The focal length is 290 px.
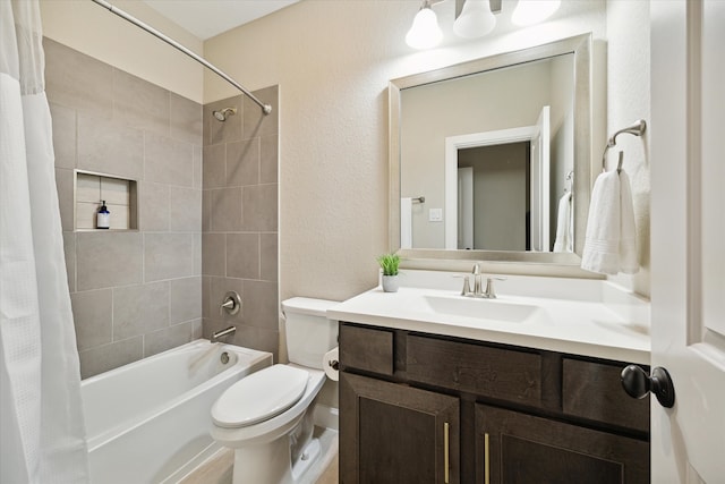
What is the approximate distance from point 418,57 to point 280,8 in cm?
100

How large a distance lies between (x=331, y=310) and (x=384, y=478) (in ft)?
1.92

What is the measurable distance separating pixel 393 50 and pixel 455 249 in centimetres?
107

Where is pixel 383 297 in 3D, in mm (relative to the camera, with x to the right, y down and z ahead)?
(90, 238, 1264)

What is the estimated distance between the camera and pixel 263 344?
191cm

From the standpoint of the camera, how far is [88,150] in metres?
1.55

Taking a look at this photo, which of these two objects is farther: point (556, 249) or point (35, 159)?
point (556, 249)

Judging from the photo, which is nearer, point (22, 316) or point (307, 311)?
point (22, 316)

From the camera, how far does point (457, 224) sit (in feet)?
4.61

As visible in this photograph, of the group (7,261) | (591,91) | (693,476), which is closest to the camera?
(693,476)

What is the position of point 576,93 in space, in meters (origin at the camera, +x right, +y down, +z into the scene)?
(0.87, -0.61, 1.20)

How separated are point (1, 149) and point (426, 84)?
1.53 metres

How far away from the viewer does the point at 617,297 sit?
101cm

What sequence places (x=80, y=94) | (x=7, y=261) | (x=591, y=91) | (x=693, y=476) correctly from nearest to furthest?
(x=693, y=476) → (x=7, y=261) → (x=591, y=91) → (x=80, y=94)

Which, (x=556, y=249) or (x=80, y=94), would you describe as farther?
(x=80, y=94)

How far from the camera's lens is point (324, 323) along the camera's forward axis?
5.11ft

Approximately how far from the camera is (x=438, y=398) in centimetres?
91

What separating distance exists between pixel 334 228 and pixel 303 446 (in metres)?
1.16

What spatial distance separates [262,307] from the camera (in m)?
1.91

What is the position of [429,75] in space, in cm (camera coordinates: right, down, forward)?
(33, -80, 142)

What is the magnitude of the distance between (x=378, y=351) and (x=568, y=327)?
57 cm

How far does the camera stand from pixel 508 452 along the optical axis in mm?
822

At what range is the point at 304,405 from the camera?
129 cm
